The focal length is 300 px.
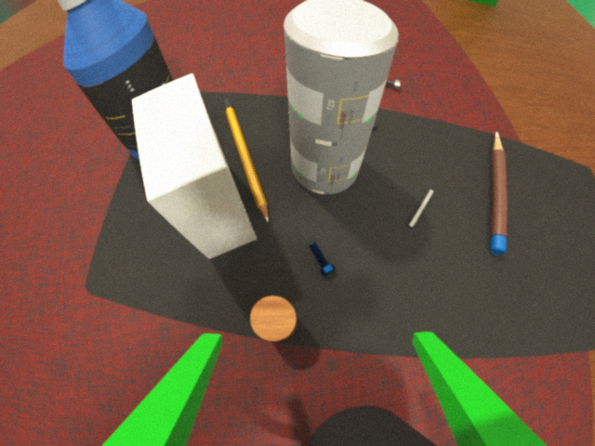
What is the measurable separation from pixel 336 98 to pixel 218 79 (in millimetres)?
200

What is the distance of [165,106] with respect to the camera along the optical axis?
0.14 metres

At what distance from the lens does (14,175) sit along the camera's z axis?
249 millimetres

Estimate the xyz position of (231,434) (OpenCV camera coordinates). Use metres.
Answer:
(-0.045, 0.143, 0.167)

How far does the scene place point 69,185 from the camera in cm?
24.0

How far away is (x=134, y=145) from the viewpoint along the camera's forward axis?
0.22 m

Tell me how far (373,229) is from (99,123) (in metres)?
0.30

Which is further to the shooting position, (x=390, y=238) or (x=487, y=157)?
(x=487, y=157)

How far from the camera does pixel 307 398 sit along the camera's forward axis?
0.582 ft

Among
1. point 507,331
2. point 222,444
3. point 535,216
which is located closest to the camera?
point 222,444

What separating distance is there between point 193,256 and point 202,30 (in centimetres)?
29.4

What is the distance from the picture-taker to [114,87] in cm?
16.3

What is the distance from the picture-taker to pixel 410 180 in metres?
0.23

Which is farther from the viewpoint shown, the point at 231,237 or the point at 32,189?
the point at 32,189

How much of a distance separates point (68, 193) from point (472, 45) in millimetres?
2192

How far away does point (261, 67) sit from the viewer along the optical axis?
0.29 m

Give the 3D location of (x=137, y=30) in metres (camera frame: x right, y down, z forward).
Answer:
(-0.102, -0.123, 0.148)
